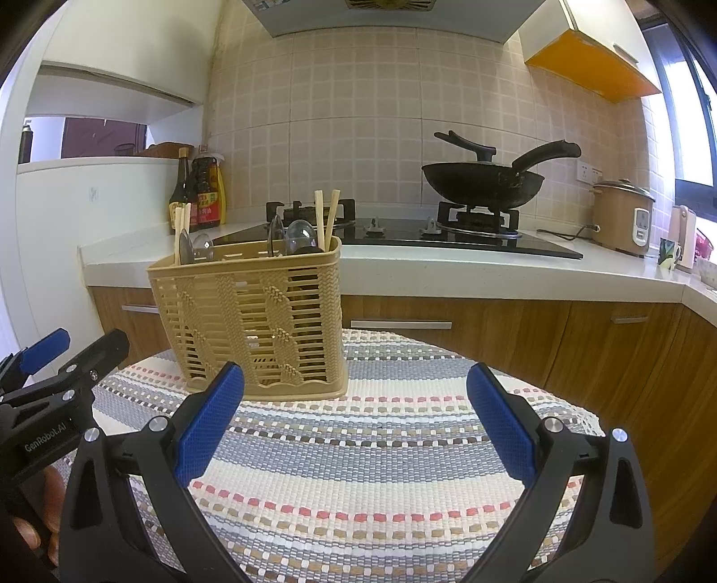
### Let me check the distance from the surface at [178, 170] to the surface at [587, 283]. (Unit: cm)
111.1

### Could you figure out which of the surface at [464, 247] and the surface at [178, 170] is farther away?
surface at [178, 170]

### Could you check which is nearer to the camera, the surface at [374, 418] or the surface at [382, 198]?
surface at [374, 418]

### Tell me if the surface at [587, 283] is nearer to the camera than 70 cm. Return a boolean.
True

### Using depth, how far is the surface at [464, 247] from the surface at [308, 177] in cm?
64.2

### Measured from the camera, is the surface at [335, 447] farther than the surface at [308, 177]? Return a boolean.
False

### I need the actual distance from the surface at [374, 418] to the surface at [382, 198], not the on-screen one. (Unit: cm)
77.6

